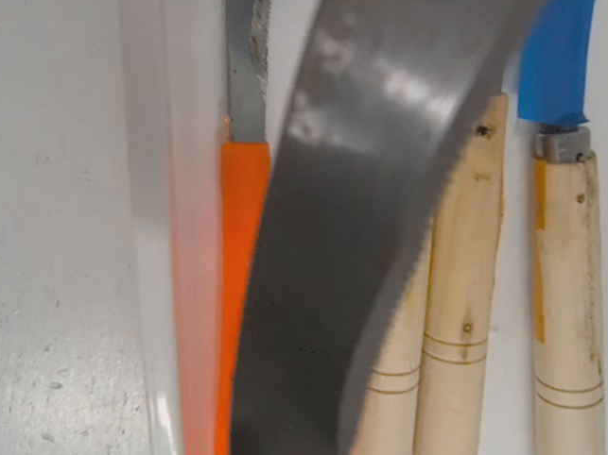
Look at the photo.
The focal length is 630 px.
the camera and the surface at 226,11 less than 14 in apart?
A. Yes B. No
A
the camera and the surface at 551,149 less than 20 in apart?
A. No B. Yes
B
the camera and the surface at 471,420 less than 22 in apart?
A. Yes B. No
A
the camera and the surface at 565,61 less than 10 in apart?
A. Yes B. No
A
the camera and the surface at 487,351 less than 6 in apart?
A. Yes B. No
B
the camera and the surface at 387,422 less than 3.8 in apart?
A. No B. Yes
A
